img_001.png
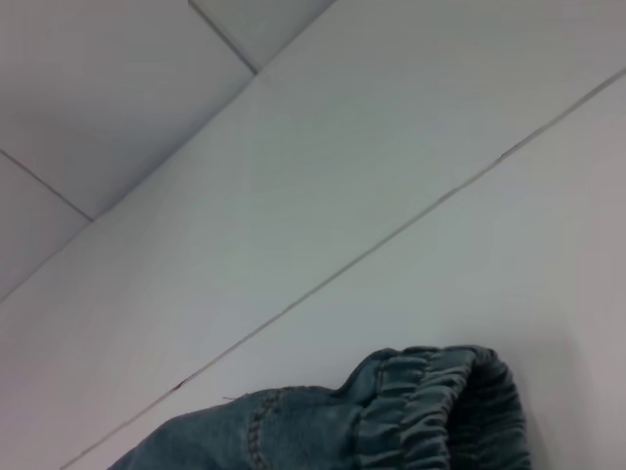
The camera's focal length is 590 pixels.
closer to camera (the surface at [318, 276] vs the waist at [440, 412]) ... waist at [440, 412]
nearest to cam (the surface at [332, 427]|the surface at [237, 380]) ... surface at [332, 427]
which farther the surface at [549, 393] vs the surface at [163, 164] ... surface at [163, 164]
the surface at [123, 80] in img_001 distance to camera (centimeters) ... 86
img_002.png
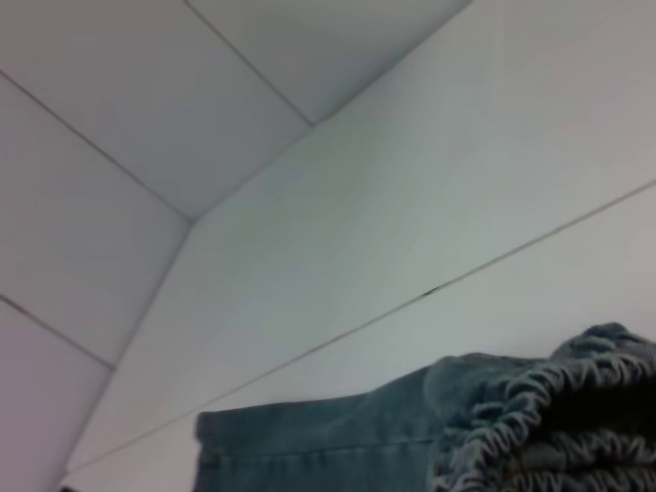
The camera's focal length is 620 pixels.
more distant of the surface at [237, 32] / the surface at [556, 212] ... surface at [237, 32]
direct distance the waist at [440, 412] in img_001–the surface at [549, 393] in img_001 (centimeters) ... 6
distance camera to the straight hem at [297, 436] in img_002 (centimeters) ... 48
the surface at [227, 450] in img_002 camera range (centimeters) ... 55
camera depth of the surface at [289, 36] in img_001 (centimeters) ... 84
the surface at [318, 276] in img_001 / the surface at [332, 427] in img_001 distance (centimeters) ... 19
